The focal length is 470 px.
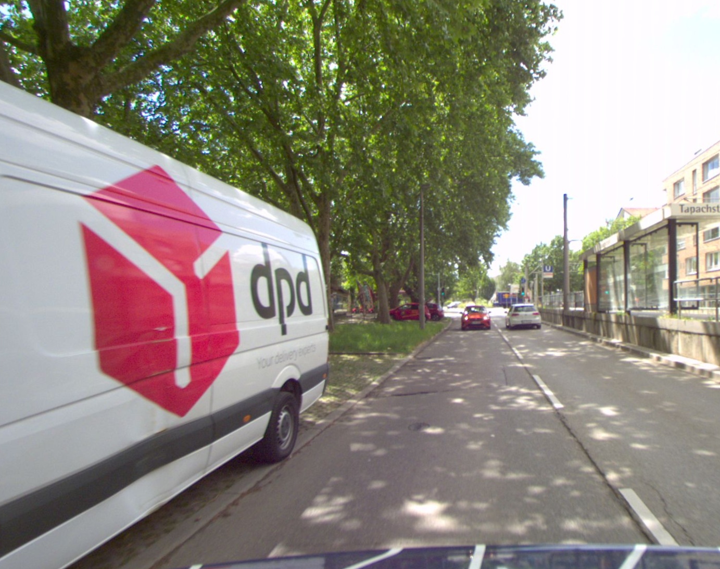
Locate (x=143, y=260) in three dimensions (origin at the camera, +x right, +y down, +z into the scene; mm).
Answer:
(-1225, -130, 3302)

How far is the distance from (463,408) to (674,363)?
5.84m

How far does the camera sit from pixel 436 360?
13803mm

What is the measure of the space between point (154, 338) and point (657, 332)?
11.5 meters

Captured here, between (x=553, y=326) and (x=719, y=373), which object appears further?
(x=553, y=326)

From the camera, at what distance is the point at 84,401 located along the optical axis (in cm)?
272

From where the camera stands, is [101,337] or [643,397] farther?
[643,397]

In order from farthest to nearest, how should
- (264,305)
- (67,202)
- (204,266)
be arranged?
(264,305)
(204,266)
(67,202)

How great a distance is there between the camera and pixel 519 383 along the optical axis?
29.5 feet

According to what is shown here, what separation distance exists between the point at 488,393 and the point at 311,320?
405cm

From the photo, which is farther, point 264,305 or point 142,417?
point 264,305

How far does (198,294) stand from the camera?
3.79m

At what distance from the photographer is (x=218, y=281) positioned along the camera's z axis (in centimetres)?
404

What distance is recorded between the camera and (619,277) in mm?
14370

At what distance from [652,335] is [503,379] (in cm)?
498

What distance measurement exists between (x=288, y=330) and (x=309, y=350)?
2.07ft

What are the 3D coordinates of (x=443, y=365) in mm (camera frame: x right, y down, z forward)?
(2360, 2219, 12732)

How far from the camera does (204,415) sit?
12.1ft

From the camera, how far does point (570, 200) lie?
24.1m

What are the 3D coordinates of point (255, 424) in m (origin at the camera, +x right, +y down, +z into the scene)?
(-0.83, 1.22, 4.42)

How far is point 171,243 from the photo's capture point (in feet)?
11.8

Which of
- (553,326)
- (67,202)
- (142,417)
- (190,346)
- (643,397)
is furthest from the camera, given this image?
(553,326)

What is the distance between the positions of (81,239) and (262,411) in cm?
224
